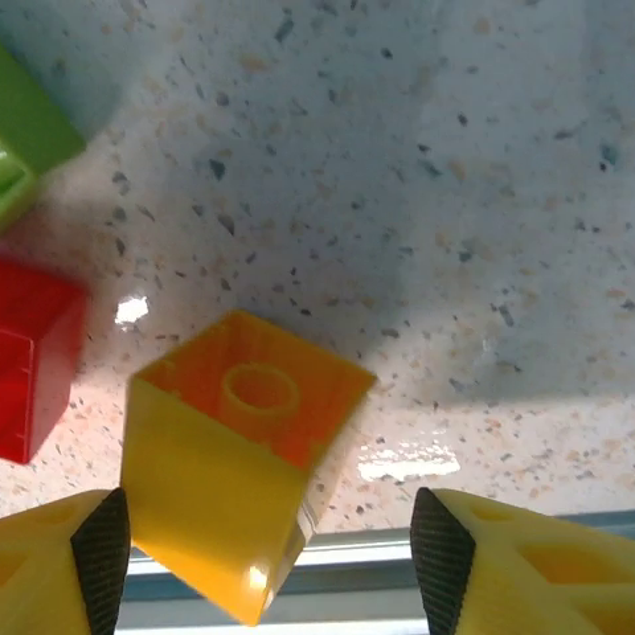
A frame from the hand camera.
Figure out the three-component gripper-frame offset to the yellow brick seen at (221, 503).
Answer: left: 0.8 cm, up: 0.8 cm and back: 0.5 cm
